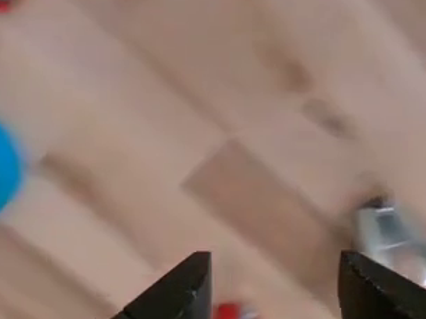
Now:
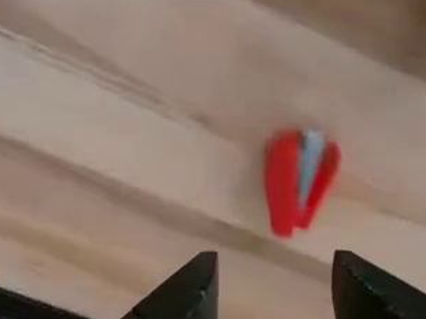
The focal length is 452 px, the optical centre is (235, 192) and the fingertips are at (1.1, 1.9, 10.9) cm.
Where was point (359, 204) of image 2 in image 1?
out of view
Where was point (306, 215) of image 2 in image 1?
out of view
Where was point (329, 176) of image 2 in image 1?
out of view
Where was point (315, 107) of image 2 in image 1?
[252, 294]
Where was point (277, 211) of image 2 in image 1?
out of view
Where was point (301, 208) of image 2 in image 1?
out of view
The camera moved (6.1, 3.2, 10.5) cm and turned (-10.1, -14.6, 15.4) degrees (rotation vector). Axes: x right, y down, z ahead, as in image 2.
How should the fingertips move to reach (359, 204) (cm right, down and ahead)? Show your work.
Match in image 1: out of view, so can't triangulate
Depth by eye ~ 19.4 cm
Right of the camera = (x - centre x) * depth / focal length = (359 - 235) * 19.4 / 452 = 5.3 cm
Down from the camera = (y - centre y) * depth / focal length = (204 - 192) * 19.4 / 452 = 0.5 cm
From the fingertips = (right, down, depth) - fingertips = (5.3, 0.5, 19.4) - (1.1, 1.9, 10.9) = (4.2, -1.4, 8.5) cm
Would the fingertips close on that exact spot? no
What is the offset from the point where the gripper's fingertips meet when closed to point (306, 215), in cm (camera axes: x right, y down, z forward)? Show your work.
Match in image 1: out of view, so can't triangulate
Depth by eye ~ 17.8 cm
Right of the camera = (x - centre x) * depth / focal length = (306 - 235) * 17.8 / 452 = 2.8 cm
Down from the camera = (y - centre y) * depth / focal length = (215 - 192) * 17.8 / 452 = 0.9 cm
From the fingertips = (right, down, depth) - fingertips = (2.8, 0.9, 17.8) - (1.1, 1.9, 10.9) = (1.7, -1.0, 6.9) cm
Would the fingertips close on that exact spot? no
